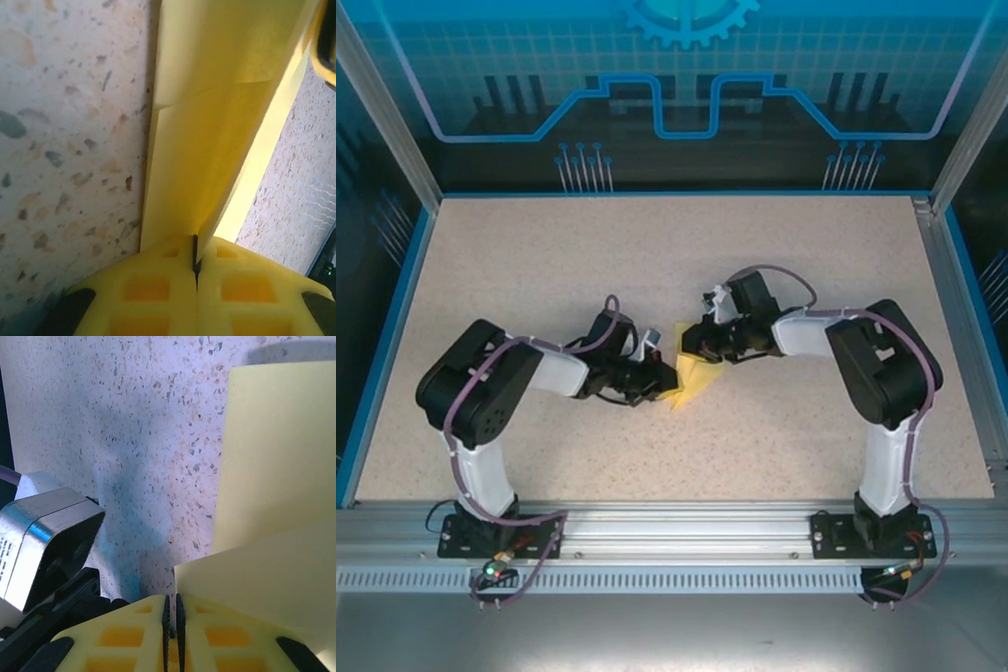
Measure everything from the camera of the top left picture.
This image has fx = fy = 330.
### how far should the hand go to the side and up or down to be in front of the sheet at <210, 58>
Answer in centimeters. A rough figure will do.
0 centimetres right / 5 centimetres up.

